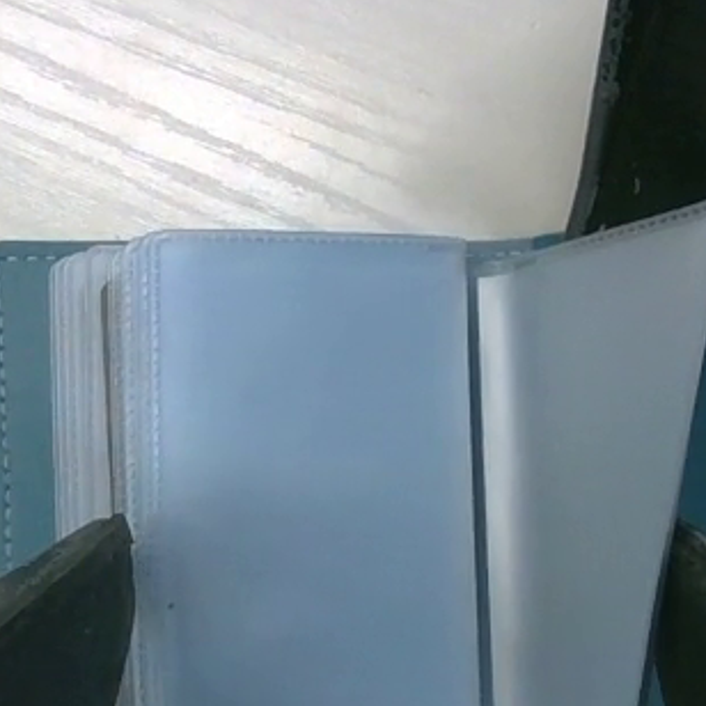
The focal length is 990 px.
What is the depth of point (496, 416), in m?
0.160
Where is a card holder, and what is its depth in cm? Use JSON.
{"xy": [299, 514], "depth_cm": 15.0}
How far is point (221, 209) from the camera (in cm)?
17.9
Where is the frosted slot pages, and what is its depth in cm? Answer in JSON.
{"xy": [574, 491], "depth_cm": 14.7}
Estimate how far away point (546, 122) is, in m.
0.192
